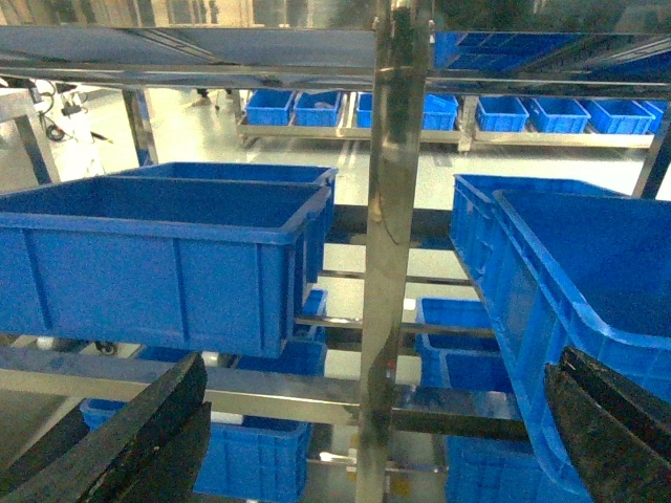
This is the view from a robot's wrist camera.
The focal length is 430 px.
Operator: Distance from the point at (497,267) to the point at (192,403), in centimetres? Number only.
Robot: 60.3
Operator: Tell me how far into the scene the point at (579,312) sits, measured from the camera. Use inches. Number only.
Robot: 13.0
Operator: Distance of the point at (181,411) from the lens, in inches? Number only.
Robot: 3.5
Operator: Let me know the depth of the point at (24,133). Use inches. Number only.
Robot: 40.2
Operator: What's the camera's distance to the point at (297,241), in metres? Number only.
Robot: 0.556
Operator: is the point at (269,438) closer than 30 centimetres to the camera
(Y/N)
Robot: N.
